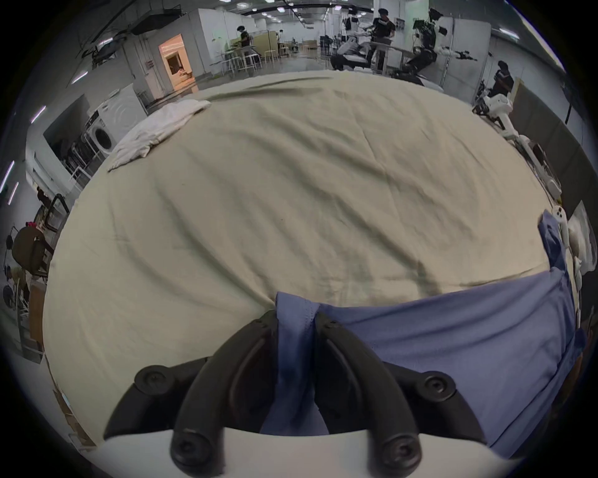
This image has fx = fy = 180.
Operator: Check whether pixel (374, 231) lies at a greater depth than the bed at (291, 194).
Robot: no
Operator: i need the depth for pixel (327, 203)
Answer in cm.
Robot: about 13.4 centimetres
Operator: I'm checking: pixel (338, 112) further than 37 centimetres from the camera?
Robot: no
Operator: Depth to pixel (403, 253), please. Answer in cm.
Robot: about 11.0 centimetres
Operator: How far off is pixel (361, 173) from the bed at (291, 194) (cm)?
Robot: about 6.9 centimetres
